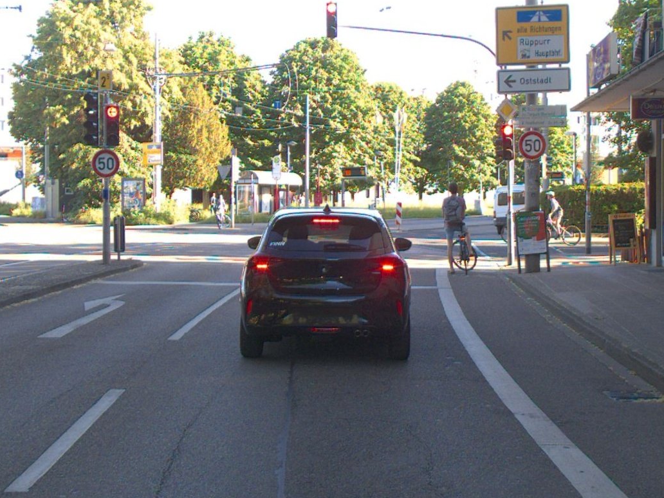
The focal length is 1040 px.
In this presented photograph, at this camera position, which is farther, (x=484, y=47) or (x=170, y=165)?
(x=170, y=165)

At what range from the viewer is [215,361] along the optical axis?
1010 centimetres

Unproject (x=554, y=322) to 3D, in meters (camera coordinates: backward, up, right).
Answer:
(-13.41, -0.91, 2.88)

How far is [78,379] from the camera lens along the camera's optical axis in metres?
9.04

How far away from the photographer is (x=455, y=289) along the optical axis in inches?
708

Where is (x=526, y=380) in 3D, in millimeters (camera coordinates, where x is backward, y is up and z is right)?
(-9349, -1125, 1751)

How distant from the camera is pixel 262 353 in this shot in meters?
10.2

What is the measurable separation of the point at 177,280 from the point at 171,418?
11.7 m

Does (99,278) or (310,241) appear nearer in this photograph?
(310,241)

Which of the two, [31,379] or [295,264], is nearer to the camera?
[31,379]

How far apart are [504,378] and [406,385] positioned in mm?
956

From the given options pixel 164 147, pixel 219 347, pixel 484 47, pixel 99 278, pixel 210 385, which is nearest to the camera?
pixel 210 385

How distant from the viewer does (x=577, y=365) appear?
1020 centimetres

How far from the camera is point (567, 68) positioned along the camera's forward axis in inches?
851

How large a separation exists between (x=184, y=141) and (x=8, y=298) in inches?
2104

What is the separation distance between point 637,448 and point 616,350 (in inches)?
164

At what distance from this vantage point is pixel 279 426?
733 centimetres

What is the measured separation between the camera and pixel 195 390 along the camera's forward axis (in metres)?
8.63

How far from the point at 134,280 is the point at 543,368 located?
35.9 ft

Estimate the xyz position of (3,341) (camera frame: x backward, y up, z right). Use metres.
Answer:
(-11.29, -0.95, -3.52)

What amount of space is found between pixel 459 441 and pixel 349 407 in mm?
1278

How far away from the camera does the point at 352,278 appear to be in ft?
32.5

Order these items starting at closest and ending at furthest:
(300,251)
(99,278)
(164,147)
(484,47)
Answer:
(300,251) → (99,278) → (484,47) → (164,147)
